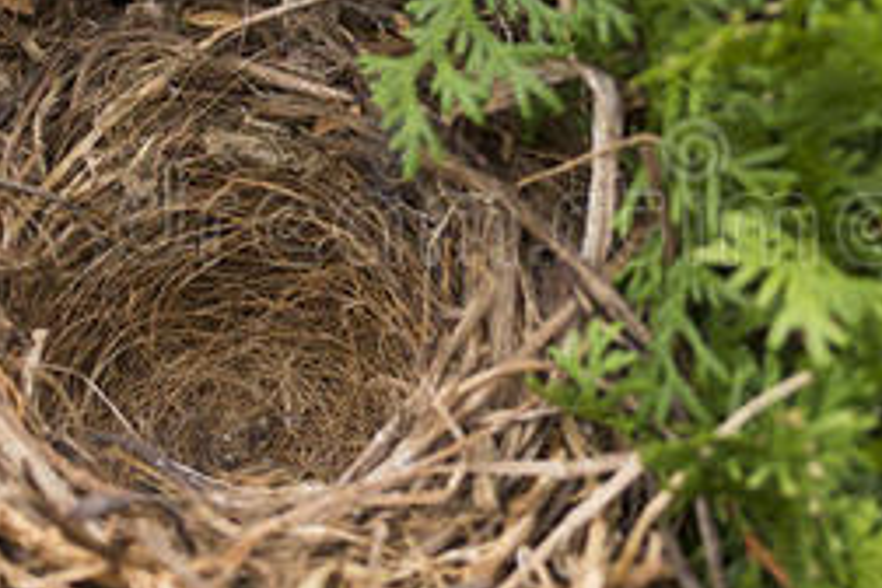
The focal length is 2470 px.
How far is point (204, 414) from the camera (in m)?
0.364
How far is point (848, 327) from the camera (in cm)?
26.5
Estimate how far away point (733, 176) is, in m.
0.276
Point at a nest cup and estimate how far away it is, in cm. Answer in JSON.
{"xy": [204, 253], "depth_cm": 36.0}
